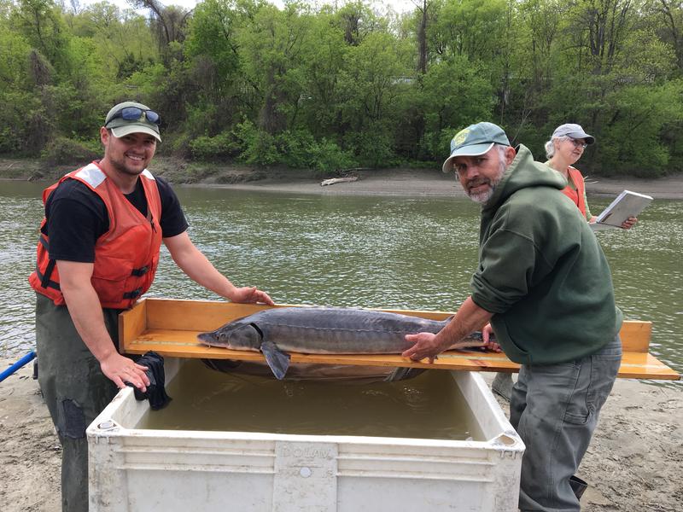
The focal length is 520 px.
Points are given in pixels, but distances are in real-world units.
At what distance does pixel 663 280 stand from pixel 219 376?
32.5ft

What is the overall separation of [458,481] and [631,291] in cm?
887

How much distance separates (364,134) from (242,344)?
38.7m

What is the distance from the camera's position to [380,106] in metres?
42.3

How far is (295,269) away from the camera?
11.0 metres

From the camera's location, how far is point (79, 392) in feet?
9.94

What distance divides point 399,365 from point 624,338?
1.67m

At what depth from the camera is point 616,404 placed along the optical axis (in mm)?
5004

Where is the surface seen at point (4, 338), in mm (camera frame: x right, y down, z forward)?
(-4386, 1073, 6789)

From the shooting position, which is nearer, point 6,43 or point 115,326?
point 115,326

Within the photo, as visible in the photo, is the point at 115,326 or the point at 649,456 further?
the point at 649,456

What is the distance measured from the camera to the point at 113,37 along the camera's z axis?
6047 centimetres

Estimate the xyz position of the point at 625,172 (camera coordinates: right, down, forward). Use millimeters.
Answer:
(20129, -5902, 36969)

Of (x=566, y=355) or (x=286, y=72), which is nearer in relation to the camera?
(x=566, y=355)

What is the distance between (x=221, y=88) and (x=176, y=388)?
47.0m

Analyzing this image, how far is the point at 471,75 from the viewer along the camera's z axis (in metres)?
40.3

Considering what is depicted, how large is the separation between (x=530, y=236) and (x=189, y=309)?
267cm

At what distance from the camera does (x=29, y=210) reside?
64.5 ft

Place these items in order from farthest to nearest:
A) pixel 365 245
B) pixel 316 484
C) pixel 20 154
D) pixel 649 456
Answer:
pixel 20 154 → pixel 365 245 → pixel 649 456 → pixel 316 484

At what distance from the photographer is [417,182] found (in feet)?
111

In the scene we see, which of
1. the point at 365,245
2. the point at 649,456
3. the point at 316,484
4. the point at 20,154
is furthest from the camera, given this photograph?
the point at 20,154

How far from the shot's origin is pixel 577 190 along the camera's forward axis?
538 cm

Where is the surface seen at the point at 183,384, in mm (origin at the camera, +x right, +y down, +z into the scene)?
(-1203, 981, 3980)
